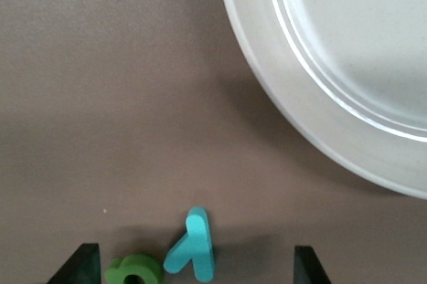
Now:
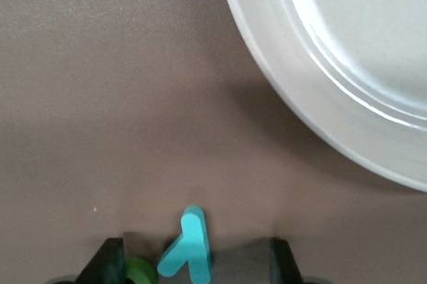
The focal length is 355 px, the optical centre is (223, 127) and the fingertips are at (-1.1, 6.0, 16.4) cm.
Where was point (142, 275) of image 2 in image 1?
[148, 271]
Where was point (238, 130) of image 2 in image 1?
[232, 126]
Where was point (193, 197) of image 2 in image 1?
[193, 192]
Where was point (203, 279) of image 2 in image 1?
[206, 275]
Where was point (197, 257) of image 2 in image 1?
[201, 254]
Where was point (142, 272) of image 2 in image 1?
[148, 269]
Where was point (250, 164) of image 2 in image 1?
[246, 163]
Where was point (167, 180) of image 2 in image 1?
[169, 177]
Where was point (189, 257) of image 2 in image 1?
[193, 254]
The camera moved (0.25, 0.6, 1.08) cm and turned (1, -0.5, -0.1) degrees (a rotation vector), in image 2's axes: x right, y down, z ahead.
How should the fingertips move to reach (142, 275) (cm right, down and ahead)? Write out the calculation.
Same point in image 1: (148, 271)
Lens distortion: small, but the point shifts too little to triangulate reliably
Depth by eye ≈ 15.4 cm
Right of the camera = (x − centre x) × depth / focal length = (142 − 223) × 15.4 / 355 = -3.5 cm
Down from the camera = (y − centre y) × depth / focal length = (275 − 127) × 15.4 / 355 = 6.4 cm
Offset = (right, down, depth) − fingertips = (-3.5, 6.4, 15.4) − (-1.1, 6.0, 16.4) = (-2.4, 0.4, -1.0) cm
Between the fingers? maybe
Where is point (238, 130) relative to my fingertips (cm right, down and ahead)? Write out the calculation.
Same point in image 1: (232, 126)
Lens distortion: small
Without the rotation = (232, 126) rotated by (-1, 0.5, 0.1) degrees = (235, 132)
Shift in x = 235 − 238 = -3 px, too small to triangulate
Depth by eye ≈ 14.4 cm
Right of the camera = (x − centre x) × depth / focal length = (238 − 223) × 14.4 / 355 = 0.6 cm
Down from the camera = (y − centre y) × depth / focal length = (130 − 127) × 14.4 / 355 = 0.1 cm
Offset = (right, down, depth) − fingertips = (0.6, 0.1, 14.4) − (-1.1, 6.0, 16.4) = (1.7, -5.9, -2.0) cm
Between the fingers? no
